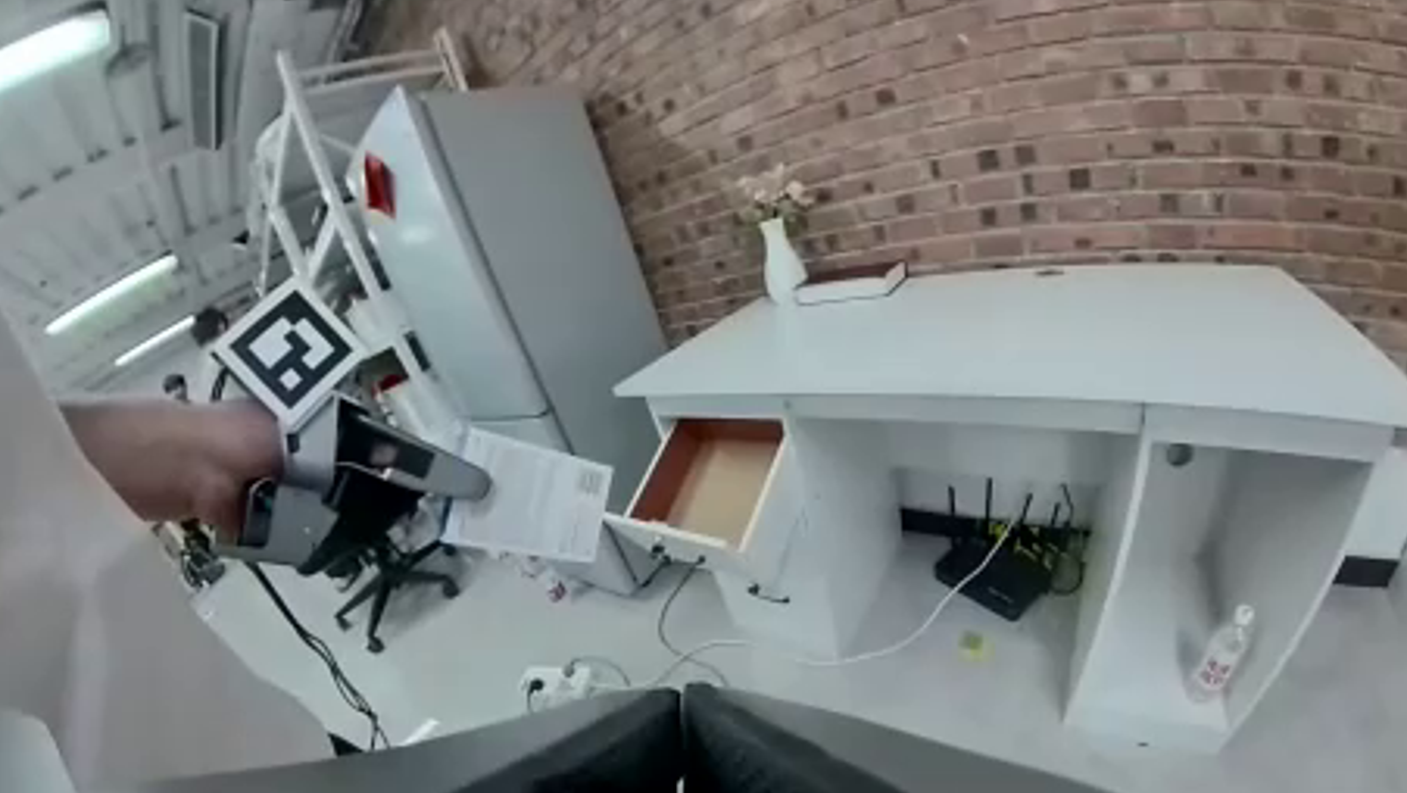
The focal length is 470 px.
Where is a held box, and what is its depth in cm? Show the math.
Position in the image: (510, 497)
Opposite edges: (517, 556), (537, 445)
Size in the image = √((537 − 517)² + (556 − 445)²) = 113 px
Actual size ≈ 8.6 cm
Distance from the camera = focal length × actual size ÷ size in the image = 470 × 8.6 ÷ 113 = 35.8 cm
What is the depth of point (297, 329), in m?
0.222
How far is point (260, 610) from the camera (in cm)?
236.6
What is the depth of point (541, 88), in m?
1.086
